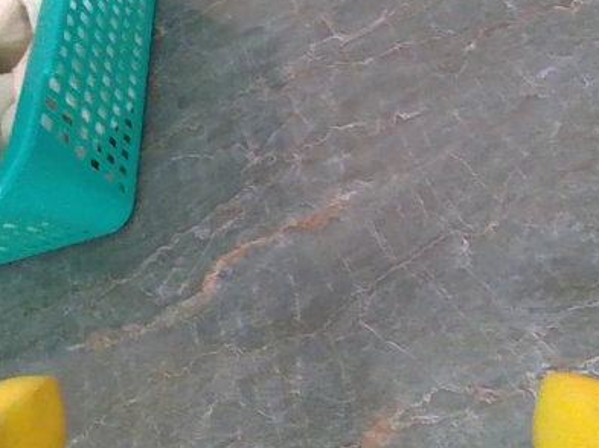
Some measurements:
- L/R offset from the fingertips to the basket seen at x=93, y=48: 11 centimetres left
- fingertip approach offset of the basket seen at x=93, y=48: 25 centimetres
